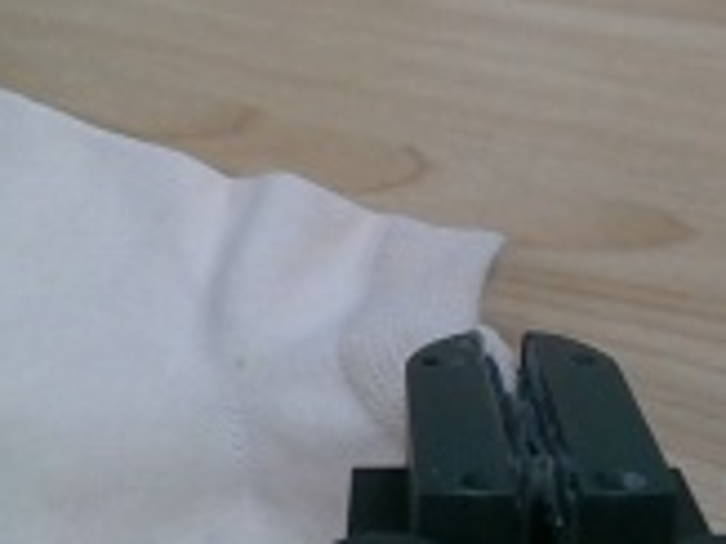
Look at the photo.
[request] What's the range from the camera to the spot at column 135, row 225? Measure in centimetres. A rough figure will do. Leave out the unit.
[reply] 19
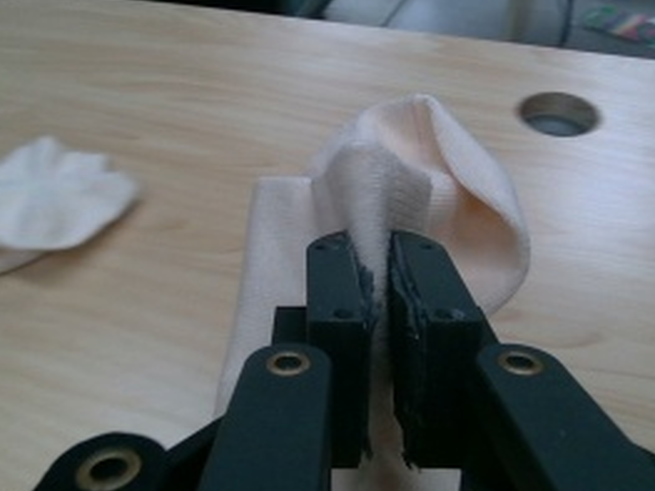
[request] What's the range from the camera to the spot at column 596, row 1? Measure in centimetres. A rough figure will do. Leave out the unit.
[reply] 180
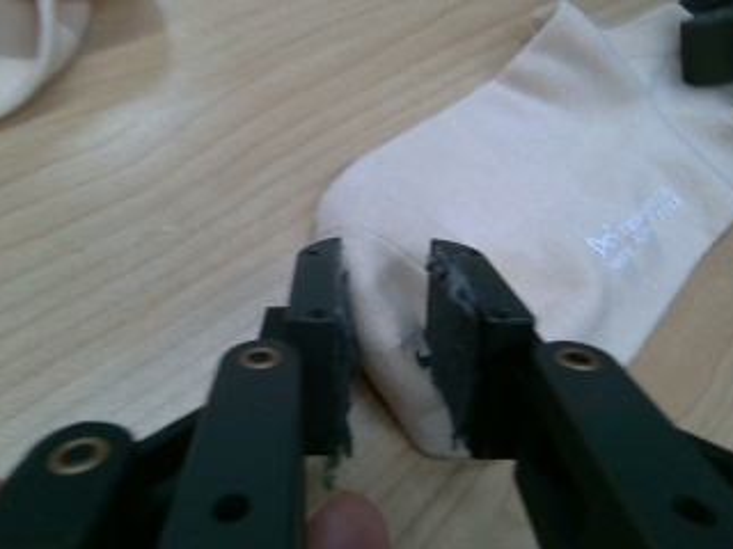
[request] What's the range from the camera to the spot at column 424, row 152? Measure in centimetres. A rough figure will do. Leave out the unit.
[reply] 13
